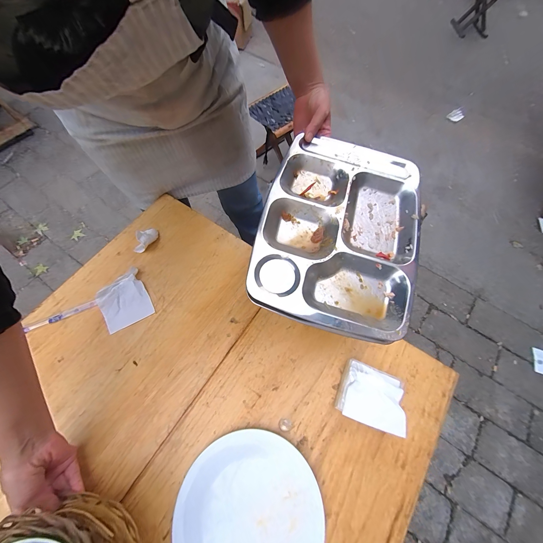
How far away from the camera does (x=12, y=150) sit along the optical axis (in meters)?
1.48

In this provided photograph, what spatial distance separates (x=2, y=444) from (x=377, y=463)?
0.53m

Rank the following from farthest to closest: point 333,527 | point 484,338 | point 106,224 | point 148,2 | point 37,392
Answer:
point 106,224 → point 484,338 → point 333,527 → point 37,392 → point 148,2

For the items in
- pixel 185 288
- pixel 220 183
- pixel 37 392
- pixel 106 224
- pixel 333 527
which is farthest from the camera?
pixel 106 224

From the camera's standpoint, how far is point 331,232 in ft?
1.32

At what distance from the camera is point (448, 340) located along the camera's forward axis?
3.315ft

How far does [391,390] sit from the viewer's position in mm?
407

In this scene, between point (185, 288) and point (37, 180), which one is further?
point (37, 180)

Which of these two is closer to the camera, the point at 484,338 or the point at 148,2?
the point at 148,2

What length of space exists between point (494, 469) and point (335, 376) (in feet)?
2.96

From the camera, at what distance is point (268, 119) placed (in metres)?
1.19

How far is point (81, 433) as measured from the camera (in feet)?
1.37

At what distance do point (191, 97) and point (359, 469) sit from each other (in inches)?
28.41

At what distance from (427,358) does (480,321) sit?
803 mm

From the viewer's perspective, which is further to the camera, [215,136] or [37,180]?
[37,180]

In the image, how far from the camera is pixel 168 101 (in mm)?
429

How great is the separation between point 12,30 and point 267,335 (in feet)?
1.54

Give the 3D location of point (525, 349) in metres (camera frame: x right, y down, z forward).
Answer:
(1.038, 0.320, 0.987)

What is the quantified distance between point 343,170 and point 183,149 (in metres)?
0.36

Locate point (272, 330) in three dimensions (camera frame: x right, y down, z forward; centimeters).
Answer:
(0.2, 12.1, 49.0)

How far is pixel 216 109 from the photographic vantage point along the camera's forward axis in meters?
0.52

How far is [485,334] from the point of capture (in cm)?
100.3

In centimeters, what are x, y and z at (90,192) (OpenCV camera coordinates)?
(-101.7, -44.6, 135.5)
